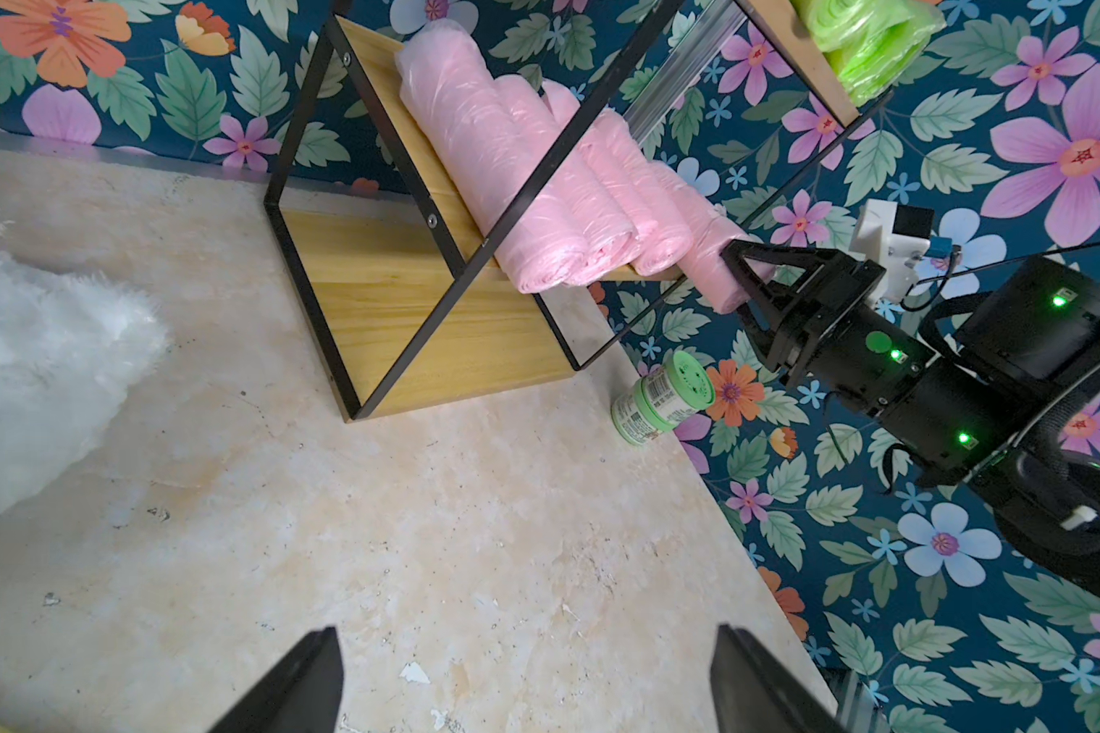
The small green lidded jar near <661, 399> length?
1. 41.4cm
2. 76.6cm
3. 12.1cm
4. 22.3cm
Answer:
3.
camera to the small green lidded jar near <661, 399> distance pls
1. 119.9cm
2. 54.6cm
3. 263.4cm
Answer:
2.
